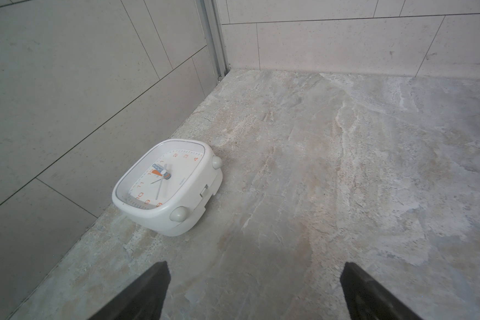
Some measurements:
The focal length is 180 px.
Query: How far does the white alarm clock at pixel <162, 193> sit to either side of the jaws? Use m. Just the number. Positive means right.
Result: -0.086
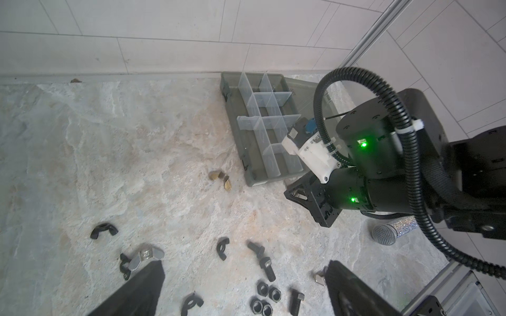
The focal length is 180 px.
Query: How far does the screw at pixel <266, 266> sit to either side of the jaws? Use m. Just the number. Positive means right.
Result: 0.046
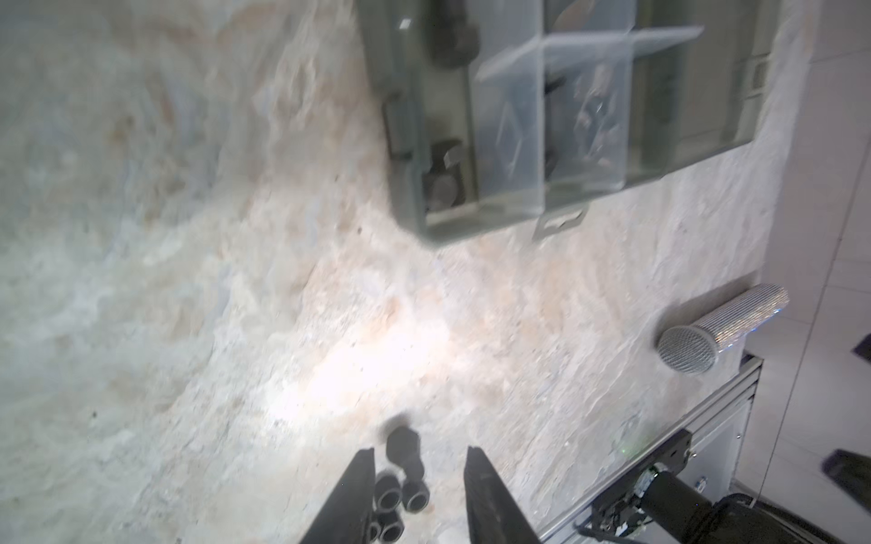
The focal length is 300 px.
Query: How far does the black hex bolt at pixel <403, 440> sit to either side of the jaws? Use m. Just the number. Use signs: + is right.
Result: -0.011
